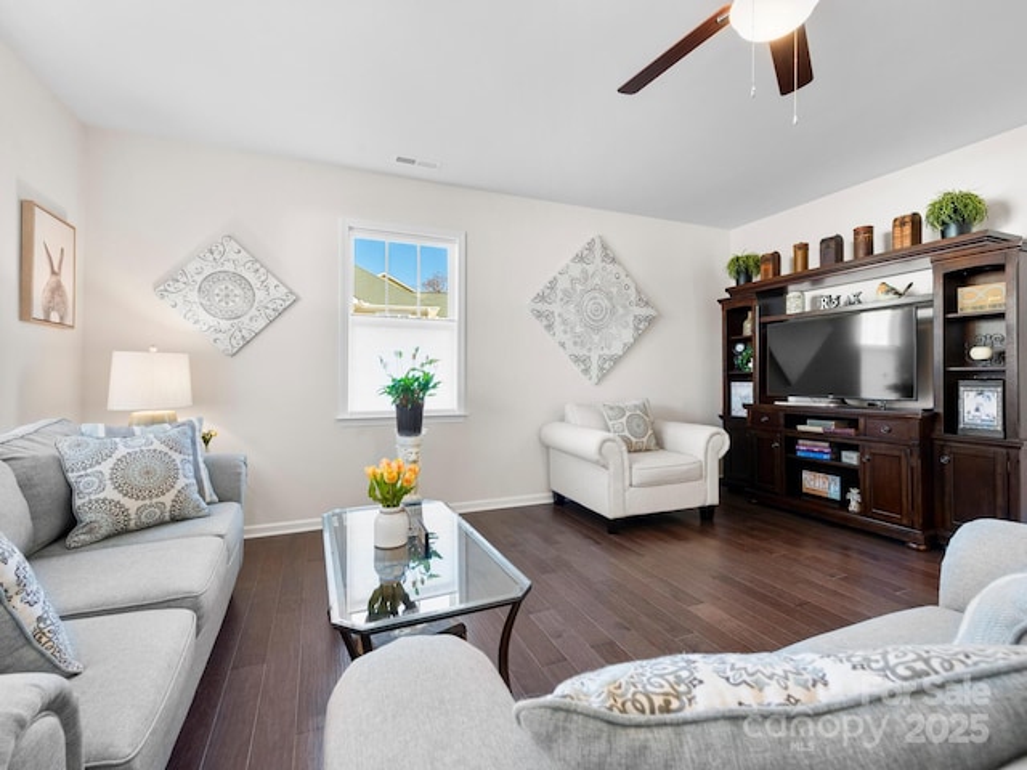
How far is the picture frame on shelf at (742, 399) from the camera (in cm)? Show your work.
Opposite edges: (741, 380), (742, 417)
Physical size ~ 33.6 cm
Size in the image = sqrt((742 - 741)**2 + (417 - 380)**2) = 37 px
Focal length ~ 470 px
Distance = focal length * physical size / size in the image = 470 * 33.6 / 37 = 426.8 cm
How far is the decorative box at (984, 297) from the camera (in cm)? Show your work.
Opposite edges: (956, 300), (1006, 295)
Physical size ~ 30.0 cm
Size in the image = sqrt((1006 - 956)**2 + (300 - 295)**2) = 50 px
Distance = focal length * physical size / size in the image = 470 * 30.0 / 50 = 282.0 cm
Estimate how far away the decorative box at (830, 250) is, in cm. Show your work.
Opposite edges: (831, 235), (831, 265)
Physical size ~ 23.5 cm
Size in the image = 265 - 235 = 30 px
Distance = focal length * physical size / size in the image = 470 * 23.5 / 30 = 368.2 cm
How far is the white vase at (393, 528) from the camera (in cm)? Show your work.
Opposite edges: (391, 508), (391, 549)
Physical size ~ 16.5 cm
Size in the image = 549 - 508 = 41 px
Distance = focal length * physical size / size in the image = 470 * 16.5 / 41 = 189.1 cm
